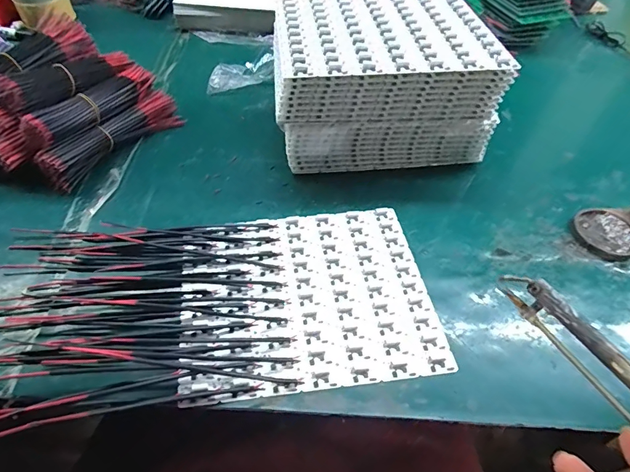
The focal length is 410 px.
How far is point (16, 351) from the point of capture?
0.350 metres

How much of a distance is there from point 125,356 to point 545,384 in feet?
1.209

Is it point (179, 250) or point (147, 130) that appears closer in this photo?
point (179, 250)

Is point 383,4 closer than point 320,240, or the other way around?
point 320,240

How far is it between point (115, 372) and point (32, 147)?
0.945 feet

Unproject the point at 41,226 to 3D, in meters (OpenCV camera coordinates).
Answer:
(-0.312, -0.010, 0.441)

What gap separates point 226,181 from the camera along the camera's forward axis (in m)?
0.507

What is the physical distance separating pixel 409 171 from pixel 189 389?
36.7cm

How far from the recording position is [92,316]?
37.5cm

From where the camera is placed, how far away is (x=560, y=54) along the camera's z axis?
30.59 inches

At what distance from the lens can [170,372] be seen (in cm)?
34.7

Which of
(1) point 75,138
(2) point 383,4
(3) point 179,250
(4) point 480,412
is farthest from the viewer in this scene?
(2) point 383,4

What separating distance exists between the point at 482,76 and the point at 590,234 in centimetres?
21.5

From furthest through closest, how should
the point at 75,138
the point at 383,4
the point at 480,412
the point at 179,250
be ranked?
the point at 383,4, the point at 75,138, the point at 179,250, the point at 480,412

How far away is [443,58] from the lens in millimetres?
439

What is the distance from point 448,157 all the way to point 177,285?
36.3cm

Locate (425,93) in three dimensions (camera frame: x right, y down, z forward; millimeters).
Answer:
(117, -152, 447)

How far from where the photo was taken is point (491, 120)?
1.604ft

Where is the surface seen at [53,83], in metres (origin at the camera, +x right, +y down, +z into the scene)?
(-0.312, -0.182, 0.462)

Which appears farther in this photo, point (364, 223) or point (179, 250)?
point (364, 223)

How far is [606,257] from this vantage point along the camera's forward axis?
465mm

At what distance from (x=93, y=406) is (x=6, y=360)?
0.330ft

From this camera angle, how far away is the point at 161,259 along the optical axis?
414 millimetres
